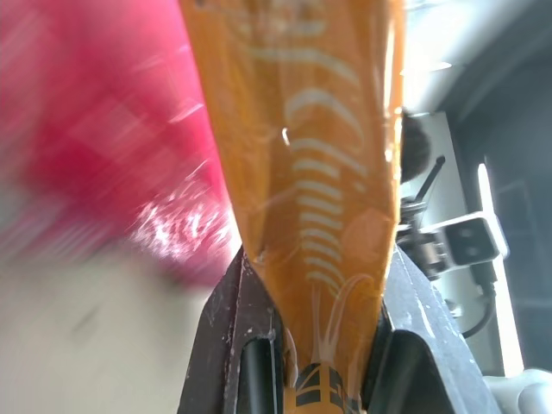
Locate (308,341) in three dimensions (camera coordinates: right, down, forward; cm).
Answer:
(0.6, 2.5, 6.5)

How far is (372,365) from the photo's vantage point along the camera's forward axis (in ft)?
0.20

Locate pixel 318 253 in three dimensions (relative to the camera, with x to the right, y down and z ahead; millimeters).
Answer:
(7, 8, 60)

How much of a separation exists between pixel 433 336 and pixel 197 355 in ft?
0.13

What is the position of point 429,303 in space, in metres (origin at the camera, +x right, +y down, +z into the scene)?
(0.029, 0.018, 0.064)

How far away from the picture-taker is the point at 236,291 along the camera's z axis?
0.07 m

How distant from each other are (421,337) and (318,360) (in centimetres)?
2.0

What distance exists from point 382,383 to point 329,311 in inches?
0.66

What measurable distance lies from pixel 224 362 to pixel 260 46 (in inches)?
2.05

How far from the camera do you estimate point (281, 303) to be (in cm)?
6.4

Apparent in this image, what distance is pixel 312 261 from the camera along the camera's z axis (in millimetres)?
60

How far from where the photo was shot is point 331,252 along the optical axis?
5.9cm

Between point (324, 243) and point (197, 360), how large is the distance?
30 mm

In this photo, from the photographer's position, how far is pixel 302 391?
0.06m

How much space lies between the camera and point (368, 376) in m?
0.06

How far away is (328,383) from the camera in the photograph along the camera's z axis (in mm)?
63

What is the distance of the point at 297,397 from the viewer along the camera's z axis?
64 mm

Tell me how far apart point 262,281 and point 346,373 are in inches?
0.94
